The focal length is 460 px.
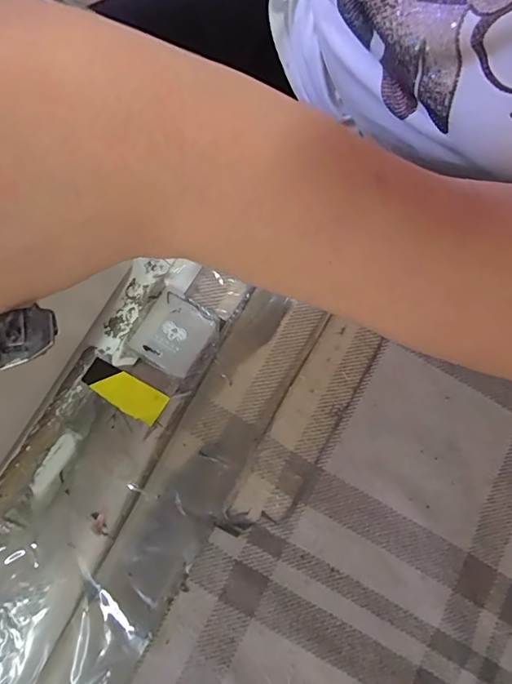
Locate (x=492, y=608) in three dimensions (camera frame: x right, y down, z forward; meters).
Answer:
(0.125, 0.140, 0.242)

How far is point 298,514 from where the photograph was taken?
9.42 inches

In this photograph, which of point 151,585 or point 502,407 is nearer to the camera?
point 151,585

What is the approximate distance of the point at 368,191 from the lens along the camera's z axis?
0.138 meters

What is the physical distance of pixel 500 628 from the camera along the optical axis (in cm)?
23.9

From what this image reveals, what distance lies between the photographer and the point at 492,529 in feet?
0.817

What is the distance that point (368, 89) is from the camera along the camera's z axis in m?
0.326

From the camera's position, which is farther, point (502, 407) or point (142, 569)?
point (502, 407)

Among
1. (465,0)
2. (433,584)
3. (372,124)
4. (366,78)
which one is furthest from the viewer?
(372,124)

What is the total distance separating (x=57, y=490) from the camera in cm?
23.0

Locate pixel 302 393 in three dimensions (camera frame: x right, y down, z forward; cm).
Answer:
(2.5, 2.8, 25.2)

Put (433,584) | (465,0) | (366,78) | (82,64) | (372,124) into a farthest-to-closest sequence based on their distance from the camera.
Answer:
(372,124) → (366,78) → (433,584) → (465,0) → (82,64)

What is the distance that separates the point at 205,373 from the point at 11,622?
149mm

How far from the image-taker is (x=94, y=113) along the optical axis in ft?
0.352

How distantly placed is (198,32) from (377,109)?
212 mm

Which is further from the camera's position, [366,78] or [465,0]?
[366,78]

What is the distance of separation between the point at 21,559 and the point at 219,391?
12.5 centimetres

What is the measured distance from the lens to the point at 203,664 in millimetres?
222

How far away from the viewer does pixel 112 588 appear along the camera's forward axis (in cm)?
22.3

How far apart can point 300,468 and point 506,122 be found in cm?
19.7

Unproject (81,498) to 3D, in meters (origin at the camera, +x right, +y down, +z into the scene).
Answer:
(-0.088, 0.078, 0.230)

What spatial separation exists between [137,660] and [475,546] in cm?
18.1
